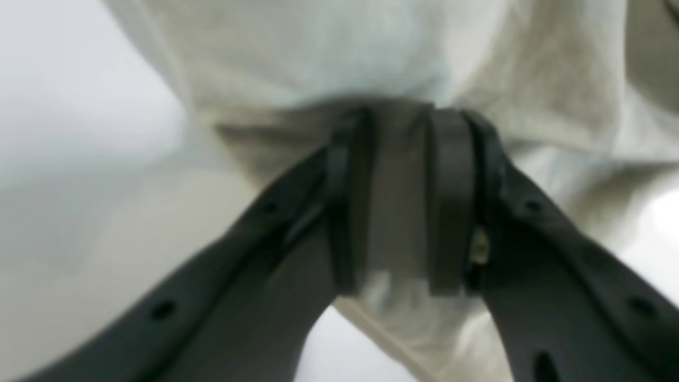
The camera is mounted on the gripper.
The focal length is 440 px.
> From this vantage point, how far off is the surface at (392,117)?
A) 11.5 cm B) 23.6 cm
A
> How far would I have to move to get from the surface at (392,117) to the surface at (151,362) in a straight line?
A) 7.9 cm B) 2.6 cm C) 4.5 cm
A
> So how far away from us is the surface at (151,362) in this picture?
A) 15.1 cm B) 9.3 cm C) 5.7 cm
C
